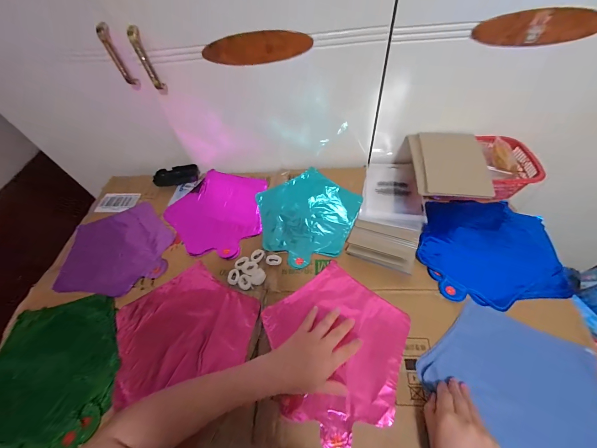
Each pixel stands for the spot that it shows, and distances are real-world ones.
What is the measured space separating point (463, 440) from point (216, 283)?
41.7cm

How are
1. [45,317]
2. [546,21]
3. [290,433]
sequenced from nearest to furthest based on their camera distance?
[290,433], [546,21], [45,317]

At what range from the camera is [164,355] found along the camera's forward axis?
430 millimetres

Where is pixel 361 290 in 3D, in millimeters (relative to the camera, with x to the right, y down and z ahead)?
(111, 118, 460)

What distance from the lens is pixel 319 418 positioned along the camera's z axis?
0.37 metres

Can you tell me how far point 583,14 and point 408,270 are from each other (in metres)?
0.48

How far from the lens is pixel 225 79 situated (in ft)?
1.77

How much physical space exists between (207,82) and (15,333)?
1.915ft

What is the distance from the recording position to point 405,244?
51.3 centimetres

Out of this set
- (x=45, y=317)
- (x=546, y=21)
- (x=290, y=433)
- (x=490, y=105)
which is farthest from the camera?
(x=490, y=105)

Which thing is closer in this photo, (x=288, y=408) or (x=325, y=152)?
(x=288, y=408)

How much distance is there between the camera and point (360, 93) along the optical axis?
0.56 metres

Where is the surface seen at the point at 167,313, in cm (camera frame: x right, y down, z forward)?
(-23.4, 16.0, 46.7)

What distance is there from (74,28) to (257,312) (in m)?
0.76

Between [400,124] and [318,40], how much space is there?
0.28 meters

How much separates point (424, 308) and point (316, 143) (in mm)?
460

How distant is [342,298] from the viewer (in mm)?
456

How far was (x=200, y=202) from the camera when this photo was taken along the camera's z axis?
62.4cm

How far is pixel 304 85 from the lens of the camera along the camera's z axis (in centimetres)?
57.7

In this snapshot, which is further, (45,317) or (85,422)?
(45,317)

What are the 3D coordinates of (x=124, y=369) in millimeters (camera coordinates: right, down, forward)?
(-279, 233, 418)

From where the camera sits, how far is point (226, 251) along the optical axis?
537mm

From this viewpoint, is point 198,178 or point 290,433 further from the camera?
point 198,178
